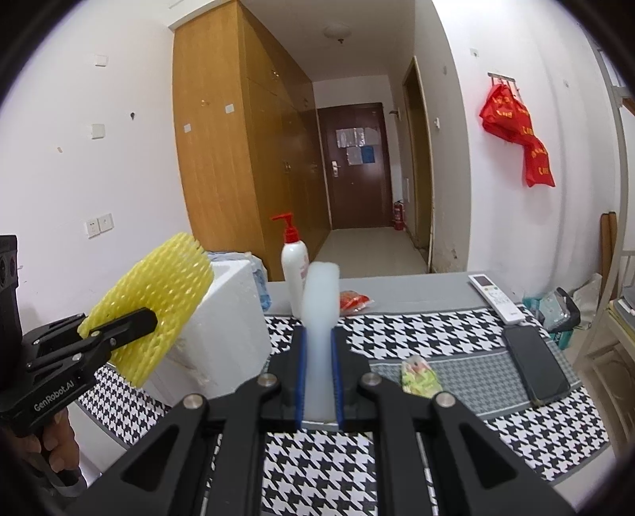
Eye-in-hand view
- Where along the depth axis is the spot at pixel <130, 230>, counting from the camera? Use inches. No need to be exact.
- About 42 inches.
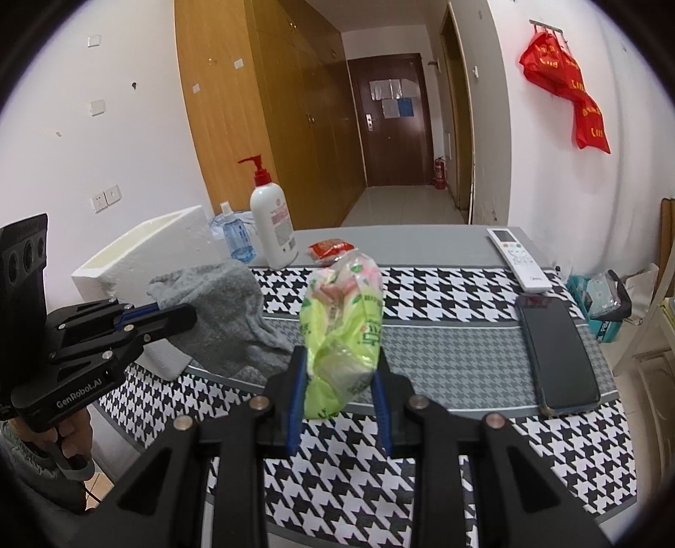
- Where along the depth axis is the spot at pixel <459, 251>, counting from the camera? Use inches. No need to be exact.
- About 16 inches.
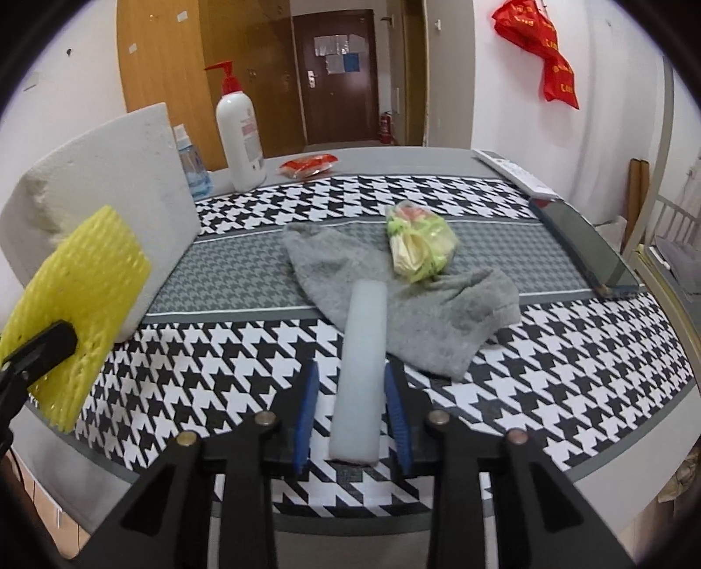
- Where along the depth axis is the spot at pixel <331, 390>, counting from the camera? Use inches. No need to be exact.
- About 5 inches.
